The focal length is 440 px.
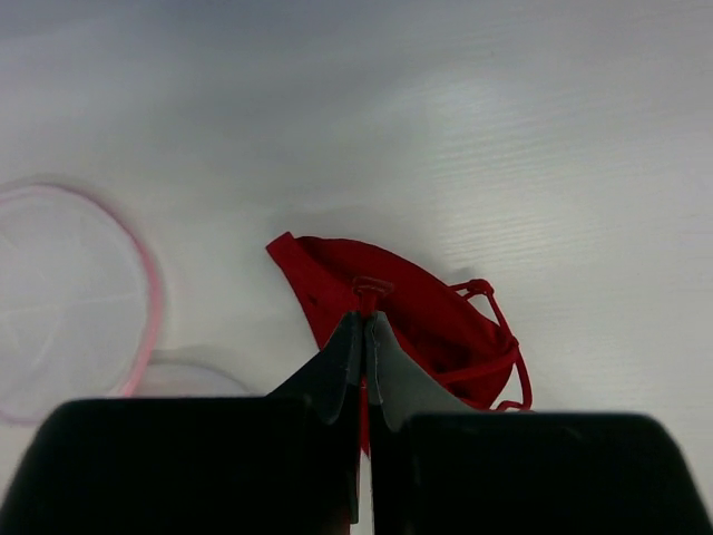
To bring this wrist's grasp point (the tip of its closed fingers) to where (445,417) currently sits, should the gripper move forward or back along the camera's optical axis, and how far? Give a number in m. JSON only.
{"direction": "back", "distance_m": 0.116}

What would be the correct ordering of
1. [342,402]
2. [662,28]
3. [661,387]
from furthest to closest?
[661,387]
[662,28]
[342,402]

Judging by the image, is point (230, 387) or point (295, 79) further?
point (230, 387)

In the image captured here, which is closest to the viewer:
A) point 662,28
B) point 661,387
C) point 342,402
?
point 342,402

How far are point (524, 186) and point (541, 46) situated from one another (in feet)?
0.257

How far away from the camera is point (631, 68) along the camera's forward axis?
24.1 cm

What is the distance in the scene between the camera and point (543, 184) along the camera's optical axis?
25.7cm

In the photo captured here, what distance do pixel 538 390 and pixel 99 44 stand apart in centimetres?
35.2

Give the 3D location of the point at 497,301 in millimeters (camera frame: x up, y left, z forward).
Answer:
(-21, -85, 272)

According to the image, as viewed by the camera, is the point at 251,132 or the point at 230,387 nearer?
the point at 251,132

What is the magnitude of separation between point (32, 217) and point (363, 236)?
22.3 centimetres

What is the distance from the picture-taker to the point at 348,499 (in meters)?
0.066

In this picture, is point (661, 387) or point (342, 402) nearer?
point (342, 402)

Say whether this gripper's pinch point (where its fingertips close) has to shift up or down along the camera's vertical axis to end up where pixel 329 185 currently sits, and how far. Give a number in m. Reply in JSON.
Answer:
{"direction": "up", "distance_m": 0.070}

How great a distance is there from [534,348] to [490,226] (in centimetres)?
8.3

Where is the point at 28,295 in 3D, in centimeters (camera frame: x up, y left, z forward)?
(-1.9, 23.2, 29.9)

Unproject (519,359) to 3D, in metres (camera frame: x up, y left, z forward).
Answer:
(-0.058, -0.100, 0.274)

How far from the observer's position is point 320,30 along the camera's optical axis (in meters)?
0.253

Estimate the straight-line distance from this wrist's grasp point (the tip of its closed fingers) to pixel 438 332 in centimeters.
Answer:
11.0

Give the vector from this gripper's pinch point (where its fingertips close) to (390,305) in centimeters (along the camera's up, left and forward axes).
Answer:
(-0.3, -1.5, 10.4)

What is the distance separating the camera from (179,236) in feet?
0.931

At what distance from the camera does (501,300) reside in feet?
0.892

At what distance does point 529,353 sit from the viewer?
0.907 feet

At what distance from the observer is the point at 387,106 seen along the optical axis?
25.7 cm

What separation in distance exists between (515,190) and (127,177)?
24.5cm

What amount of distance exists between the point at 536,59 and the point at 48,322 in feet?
1.178

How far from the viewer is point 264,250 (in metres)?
0.280
